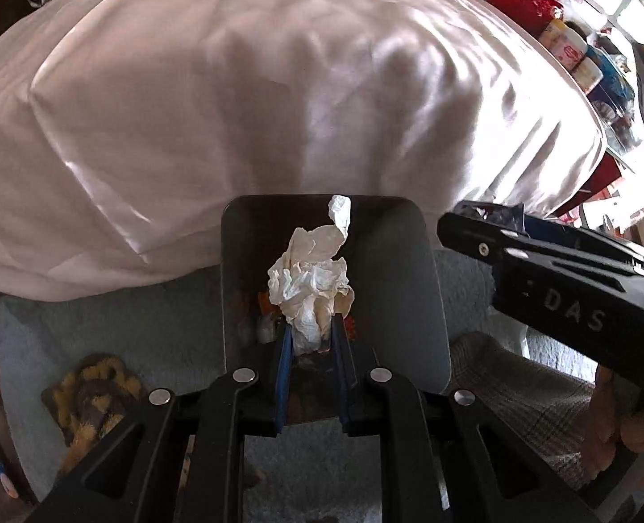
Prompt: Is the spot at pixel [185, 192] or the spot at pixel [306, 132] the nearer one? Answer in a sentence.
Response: That's the spot at pixel [306, 132].

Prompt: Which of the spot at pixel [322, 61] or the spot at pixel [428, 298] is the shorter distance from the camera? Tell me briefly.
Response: The spot at pixel [322, 61], by the look of it.

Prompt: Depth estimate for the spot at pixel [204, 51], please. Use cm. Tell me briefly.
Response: 9 cm.

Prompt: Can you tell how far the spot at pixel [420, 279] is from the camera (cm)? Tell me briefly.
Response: 24 cm.

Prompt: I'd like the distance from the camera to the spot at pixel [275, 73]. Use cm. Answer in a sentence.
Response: It's 11 cm away.

